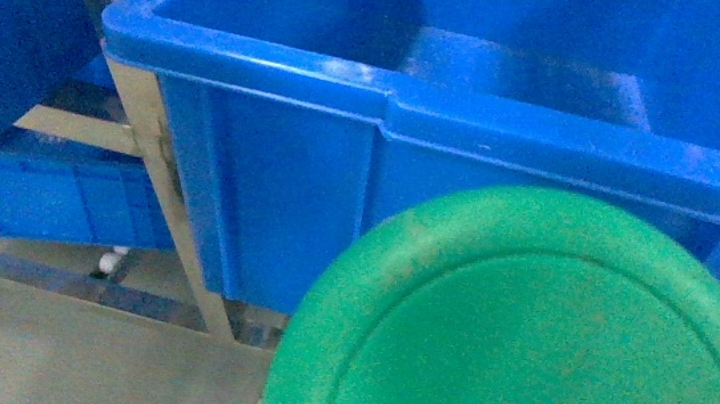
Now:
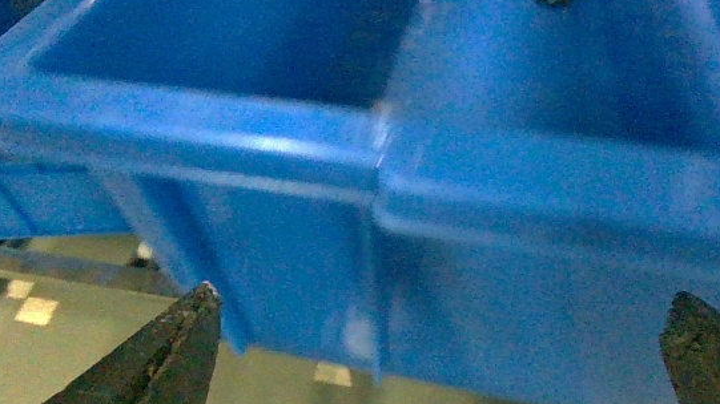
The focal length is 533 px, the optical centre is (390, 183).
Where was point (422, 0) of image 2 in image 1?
[409, 59]
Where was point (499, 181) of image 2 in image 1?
[466, 111]
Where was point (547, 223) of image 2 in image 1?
[493, 140]
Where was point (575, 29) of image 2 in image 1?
[532, 101]
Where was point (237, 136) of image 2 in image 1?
[298, 68]
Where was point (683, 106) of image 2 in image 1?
hidden
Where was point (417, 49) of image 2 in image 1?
hidden
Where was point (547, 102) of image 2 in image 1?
hidden
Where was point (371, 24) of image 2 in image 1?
hidden
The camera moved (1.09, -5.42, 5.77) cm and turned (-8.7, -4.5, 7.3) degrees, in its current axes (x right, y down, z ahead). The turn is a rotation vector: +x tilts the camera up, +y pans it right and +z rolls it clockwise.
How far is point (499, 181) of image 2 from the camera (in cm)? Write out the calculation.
In image 1: (466, 111)
Lens distortion: small
Without the rotation = (466, 111) rotated by (8.7, 4.5, -7.3) degrees = (497, 12)
Disparity in y = 12 - 181 = -169 px
Pixels from centre = 12 - 183 = -171 px
Depth = (focal length * move down - pixels from centre * move ahead) / disparity = (533 * (-5.42) - (-171) * 5.77) / (-169) = (-2888.86 - (-986.67)) / (-169) = -1902.19 / (-169) = 11.3 cm
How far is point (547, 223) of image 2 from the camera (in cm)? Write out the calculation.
In image 1: (493, 140)
Lens distortion: small
Without the rotation = (493, 140) rotated by (8.7, 4.5, -7.3) degrees = (529, 39)
Disparity in y = 39 - 223 = -184 px
Pixels from centre = 39 - 183 = -144 px
Depth = (focal length * move down - pixels from centre * move ahead) / disparity = (533 * (-5.42) - (-144) * 5.77) / (-184) = (-2888.86 - (-830.88)) / (-184) = -2057.98 / (-184) = 11.2 cm
